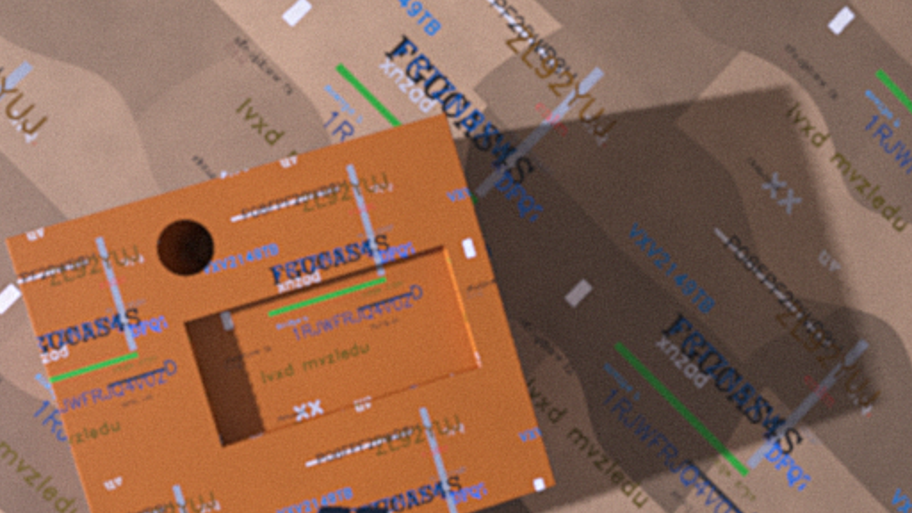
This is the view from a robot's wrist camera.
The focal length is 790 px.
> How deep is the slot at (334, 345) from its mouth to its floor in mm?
7 mm.
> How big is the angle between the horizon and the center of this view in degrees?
83 deg.
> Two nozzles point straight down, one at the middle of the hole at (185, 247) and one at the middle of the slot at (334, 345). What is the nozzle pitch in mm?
68 mm.
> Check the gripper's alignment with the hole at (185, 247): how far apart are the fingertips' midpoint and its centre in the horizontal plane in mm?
93 mm.
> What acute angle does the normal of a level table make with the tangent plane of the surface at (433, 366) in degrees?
89 deg.
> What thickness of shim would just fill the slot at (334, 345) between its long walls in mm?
51 mm.
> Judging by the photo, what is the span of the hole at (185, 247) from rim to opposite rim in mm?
22 mm.
